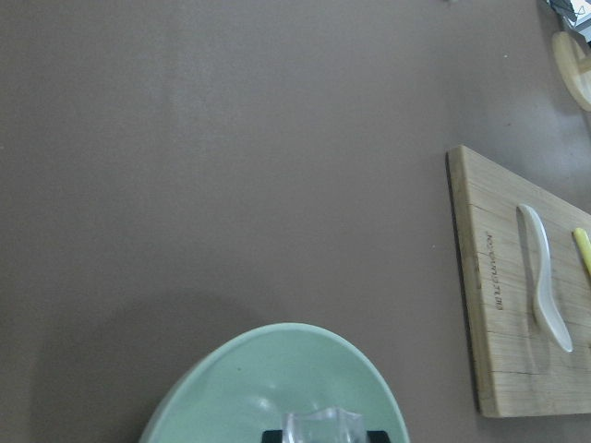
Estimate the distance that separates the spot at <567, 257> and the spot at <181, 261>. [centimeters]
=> Around 44.4 centimeters
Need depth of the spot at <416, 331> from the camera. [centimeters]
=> Around 31.9 centimeters
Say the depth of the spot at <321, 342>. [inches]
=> Around 8.7 inches
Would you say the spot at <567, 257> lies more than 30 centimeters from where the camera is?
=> Yes
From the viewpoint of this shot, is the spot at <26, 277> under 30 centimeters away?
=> Yes
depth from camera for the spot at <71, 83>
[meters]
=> Around 0.216 meters
